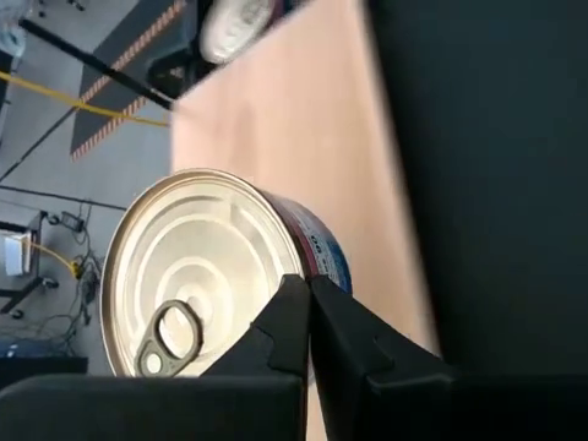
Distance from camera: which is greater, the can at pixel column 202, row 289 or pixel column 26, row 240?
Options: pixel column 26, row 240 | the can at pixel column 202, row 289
pixel column 26, row 240
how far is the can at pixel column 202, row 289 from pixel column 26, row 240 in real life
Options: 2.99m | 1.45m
2.99m
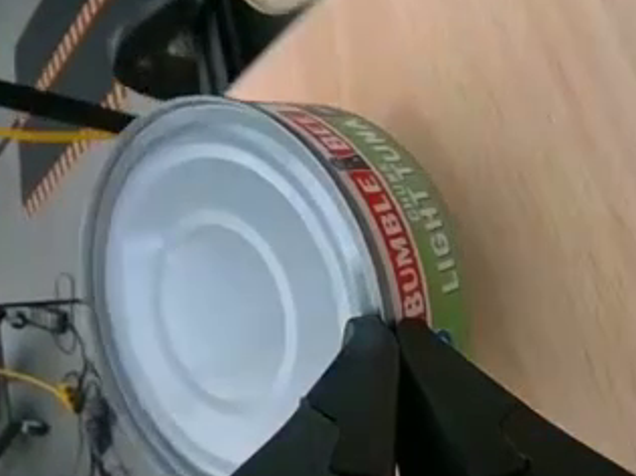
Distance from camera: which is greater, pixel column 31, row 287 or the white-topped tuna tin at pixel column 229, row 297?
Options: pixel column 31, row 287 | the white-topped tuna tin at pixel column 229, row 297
pixel column 31, row 287
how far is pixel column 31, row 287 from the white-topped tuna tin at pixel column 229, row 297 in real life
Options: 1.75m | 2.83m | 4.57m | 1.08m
2.83m
